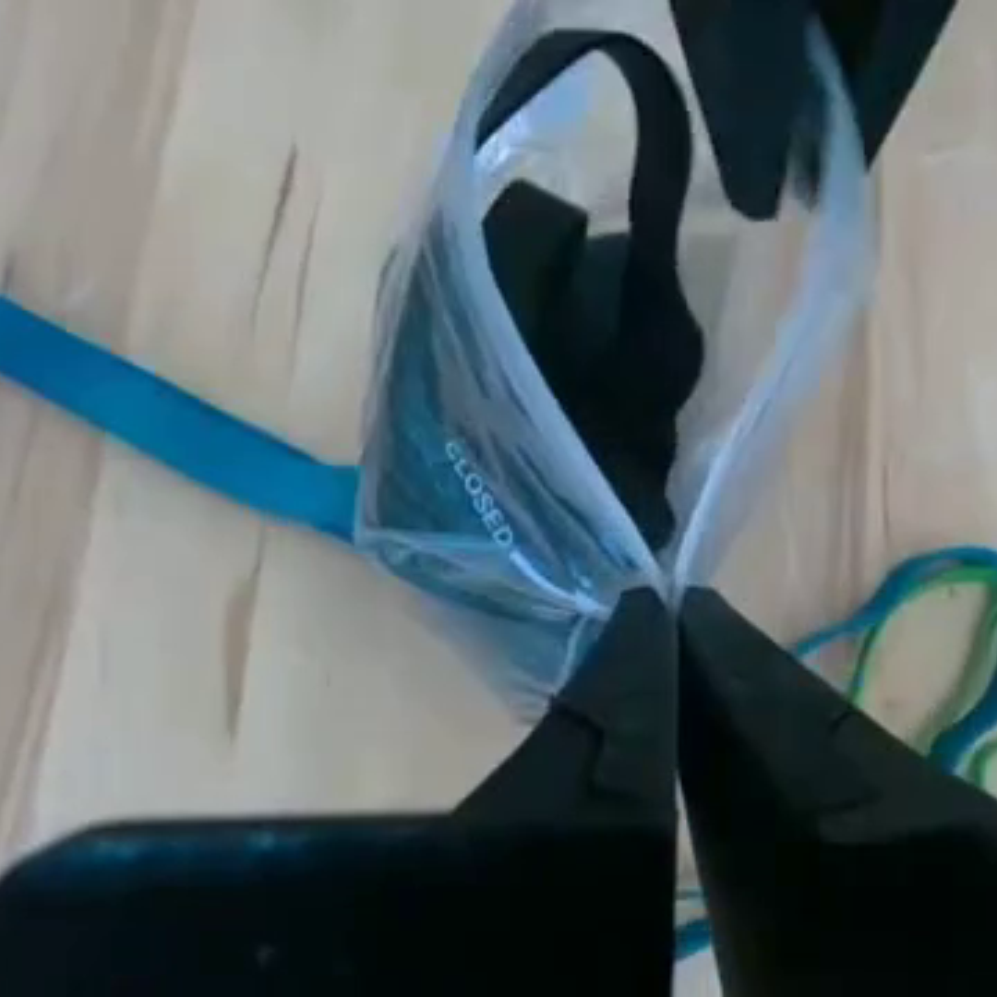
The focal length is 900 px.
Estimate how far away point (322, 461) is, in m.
0.245
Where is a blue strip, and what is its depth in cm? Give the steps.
Position in the image: (84, 378)
Endpoints: (109, 433), (141, 368)
Size in pixels = sqrt((141 - 109)^2 + (433 - 368)^2) = 72 px
True size: about 1.9 cm
Depth = focal length * true size / size in pixels = 900 * 1.9 / 72 = 23.8 cm
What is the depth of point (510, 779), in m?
0.063
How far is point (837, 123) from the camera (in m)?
0.124
